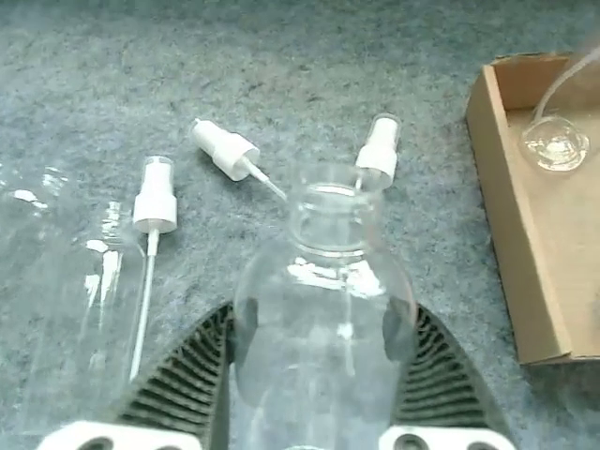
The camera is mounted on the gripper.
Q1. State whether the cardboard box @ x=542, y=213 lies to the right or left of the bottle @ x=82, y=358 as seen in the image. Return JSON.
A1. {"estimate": "right"}

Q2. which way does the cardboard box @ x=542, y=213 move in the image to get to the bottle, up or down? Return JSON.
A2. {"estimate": "down"}

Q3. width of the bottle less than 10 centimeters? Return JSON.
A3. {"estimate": true}

